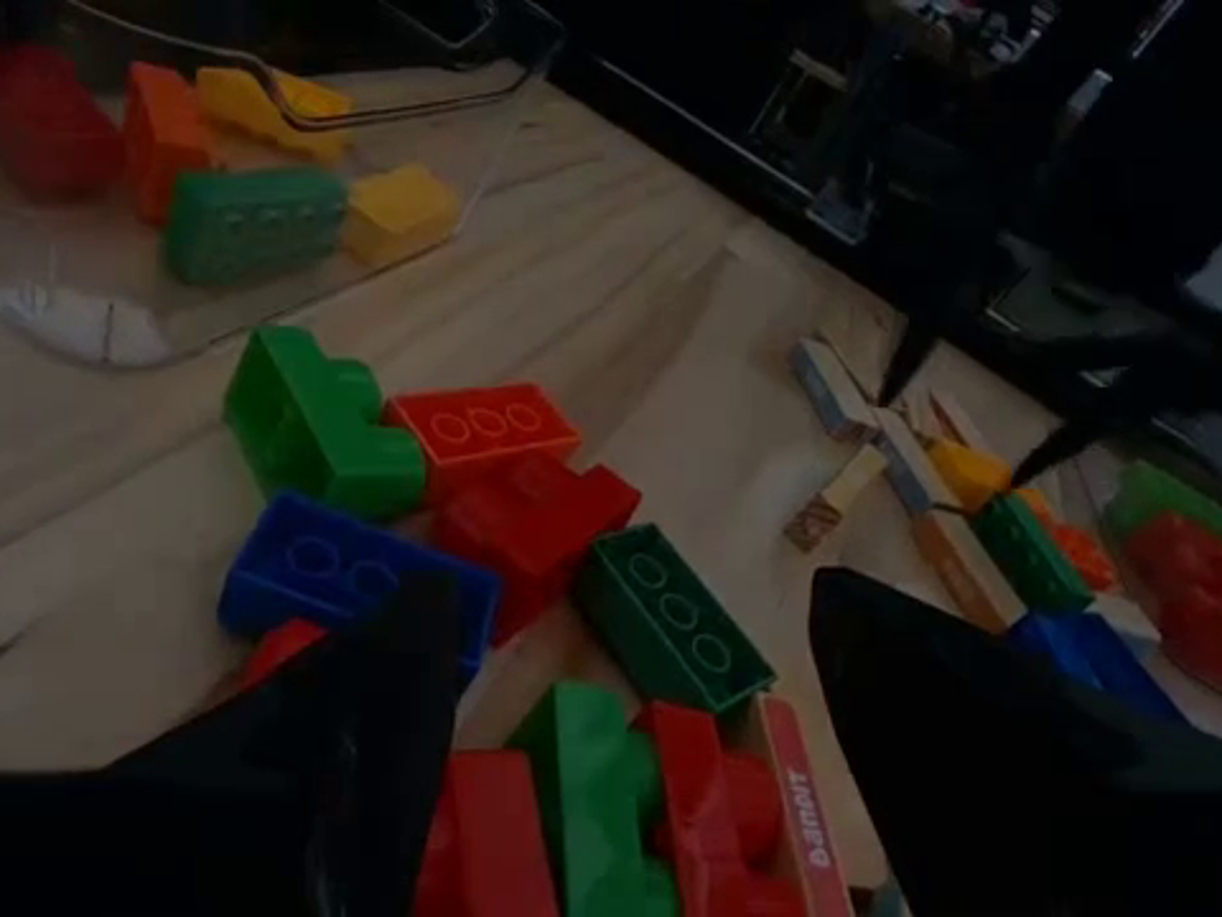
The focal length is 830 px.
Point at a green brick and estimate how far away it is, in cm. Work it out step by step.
Location: (678, 612)
Endpoints: (594, 543), (730, 711)
Size in pixels = sqrt((730 - 594)^2 + (711 - 543)^2) = 216 px
Real size: about 6.6 cm
Distance from the camera = focal length * real size / size in pixels = 830 * 6.6 / 216 = 25.4 cm
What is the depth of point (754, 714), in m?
0.238
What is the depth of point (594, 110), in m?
0.746
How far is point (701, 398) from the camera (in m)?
0.425
